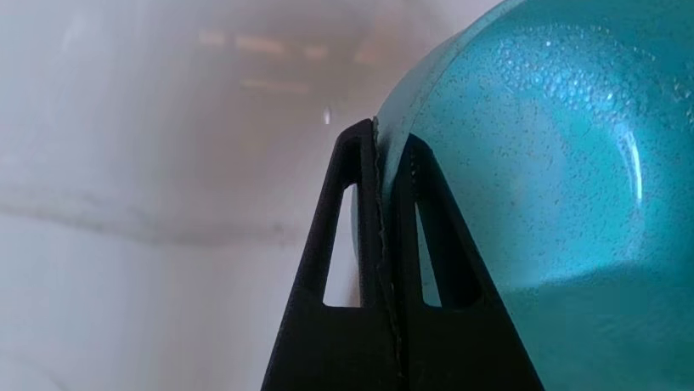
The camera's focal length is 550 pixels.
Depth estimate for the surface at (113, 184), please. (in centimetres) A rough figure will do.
Estimated at 38 cm.
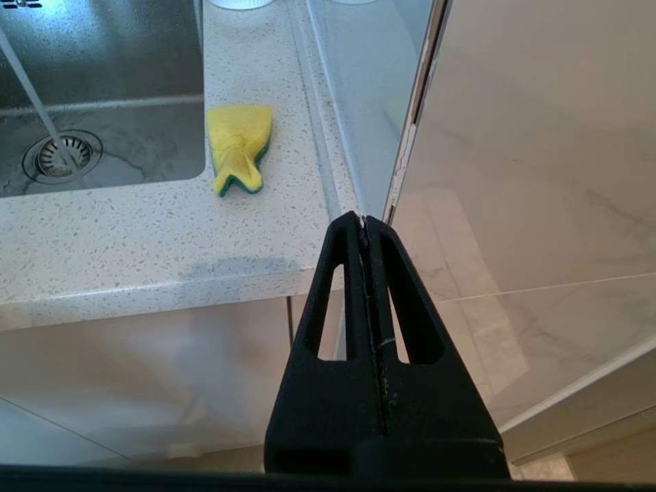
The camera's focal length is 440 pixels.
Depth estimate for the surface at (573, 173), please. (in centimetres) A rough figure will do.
Estimated at 23 cm.
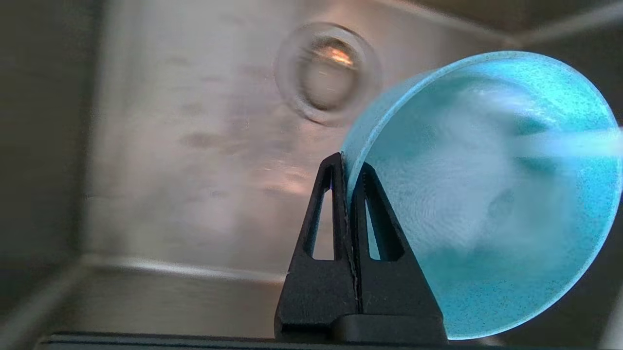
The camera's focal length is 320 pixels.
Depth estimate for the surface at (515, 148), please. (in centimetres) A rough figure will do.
Estimated at 15 cm.
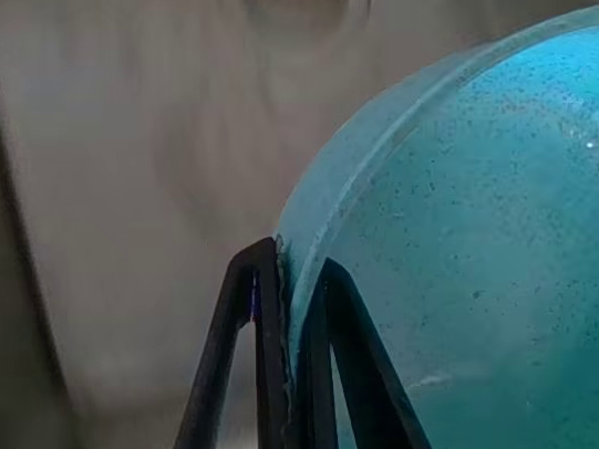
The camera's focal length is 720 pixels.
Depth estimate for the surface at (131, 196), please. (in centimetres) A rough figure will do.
Estimated at 52 cm.
